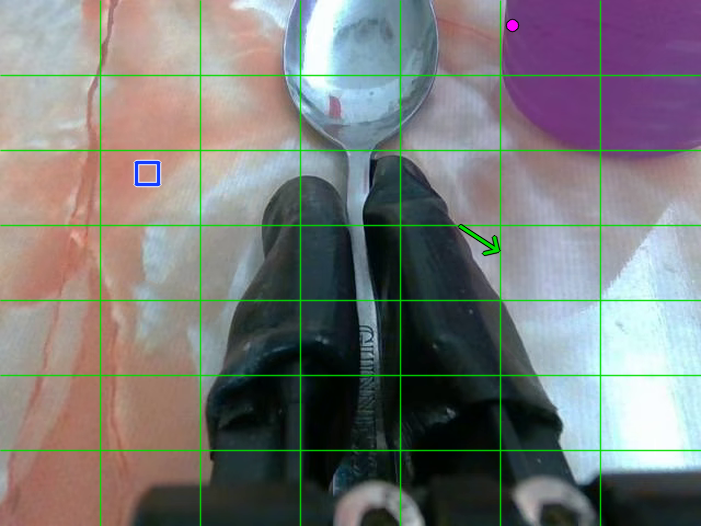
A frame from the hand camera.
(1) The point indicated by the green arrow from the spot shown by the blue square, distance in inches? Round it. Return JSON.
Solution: {"answer_in": 4}
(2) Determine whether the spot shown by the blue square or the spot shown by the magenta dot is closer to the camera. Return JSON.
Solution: {"answer": "spot shown by the magenta dot"}
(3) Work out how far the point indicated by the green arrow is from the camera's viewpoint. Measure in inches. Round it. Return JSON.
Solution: {"answer_in": 4}
